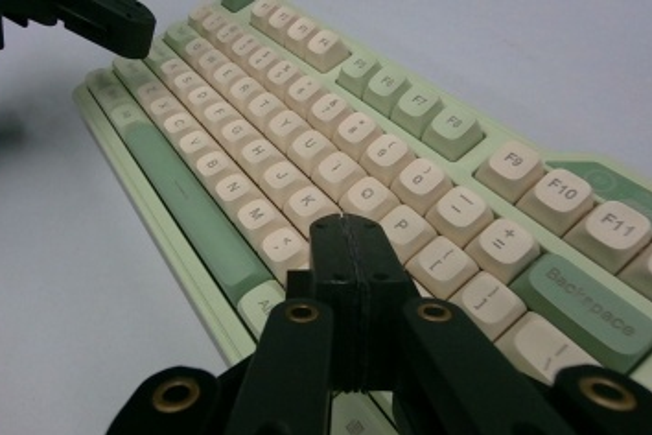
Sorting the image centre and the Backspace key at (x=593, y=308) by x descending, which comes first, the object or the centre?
The object.

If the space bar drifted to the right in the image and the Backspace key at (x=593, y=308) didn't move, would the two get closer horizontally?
Yes.

